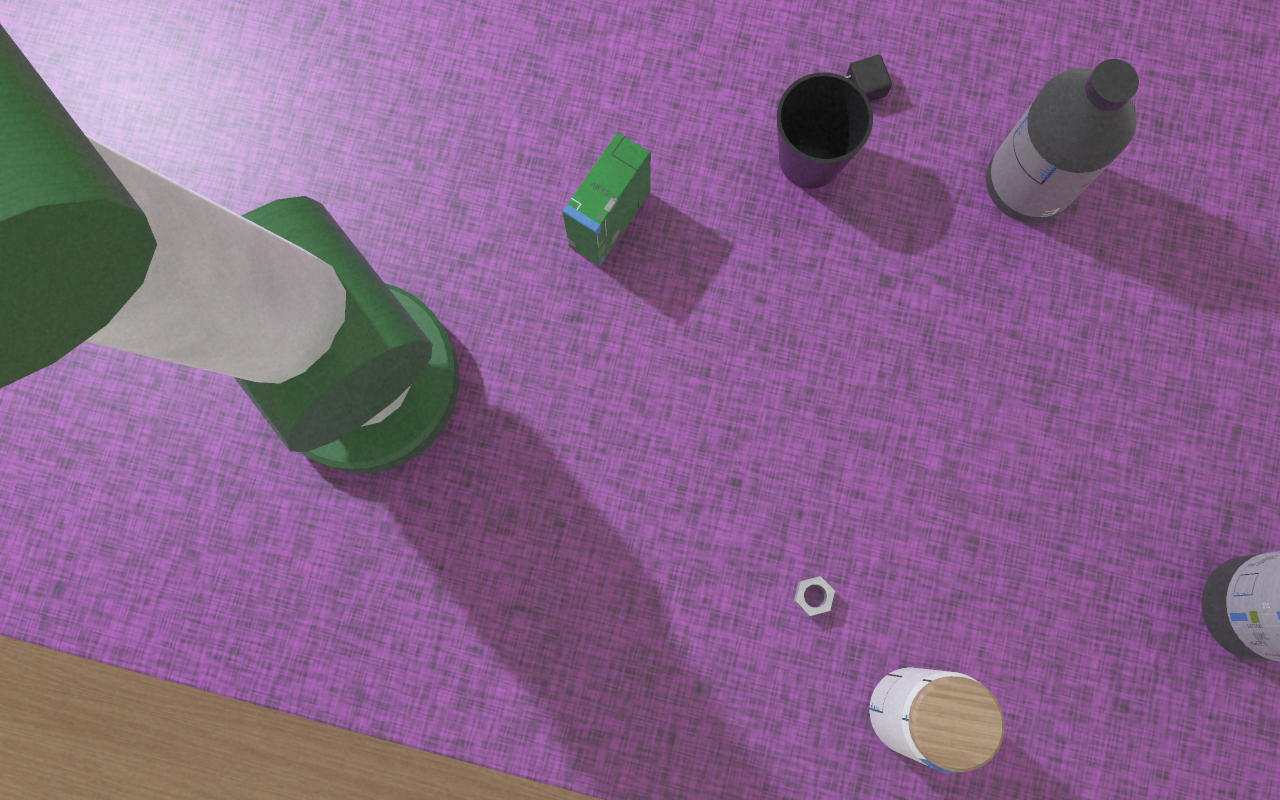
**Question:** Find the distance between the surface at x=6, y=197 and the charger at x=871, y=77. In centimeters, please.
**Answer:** 71.6

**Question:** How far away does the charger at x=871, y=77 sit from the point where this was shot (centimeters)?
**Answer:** 96.7

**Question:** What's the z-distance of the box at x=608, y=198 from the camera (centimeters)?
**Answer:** 88.7

